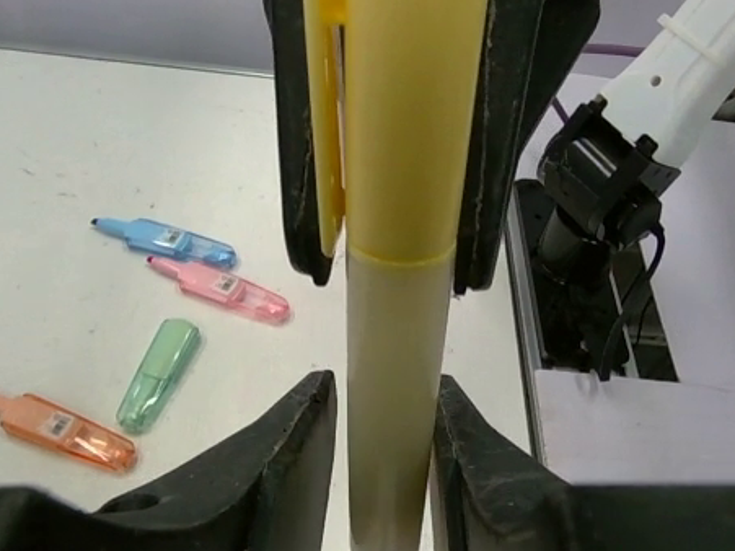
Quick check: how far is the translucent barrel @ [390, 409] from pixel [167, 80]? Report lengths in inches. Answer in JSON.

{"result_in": 24.6}

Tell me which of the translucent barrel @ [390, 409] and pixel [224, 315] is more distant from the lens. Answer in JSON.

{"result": "pixel [224, 315]"}

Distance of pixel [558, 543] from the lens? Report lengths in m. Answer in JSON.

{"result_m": 0.033}

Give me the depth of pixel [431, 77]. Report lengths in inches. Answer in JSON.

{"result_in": 2.5}

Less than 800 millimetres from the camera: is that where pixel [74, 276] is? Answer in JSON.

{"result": true}

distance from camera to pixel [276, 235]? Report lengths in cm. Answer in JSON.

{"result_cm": 53.8}

